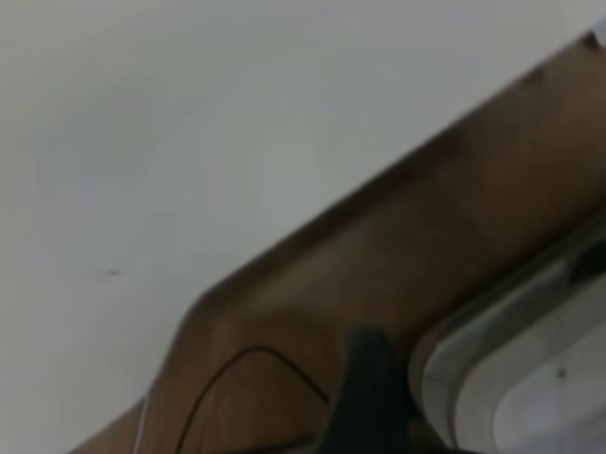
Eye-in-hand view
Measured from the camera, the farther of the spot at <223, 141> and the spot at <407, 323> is the spot at <407, 323>.
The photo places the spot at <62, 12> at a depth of 36 cm.
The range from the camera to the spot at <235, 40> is 36 cm.
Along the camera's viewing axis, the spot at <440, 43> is 37 cm out.
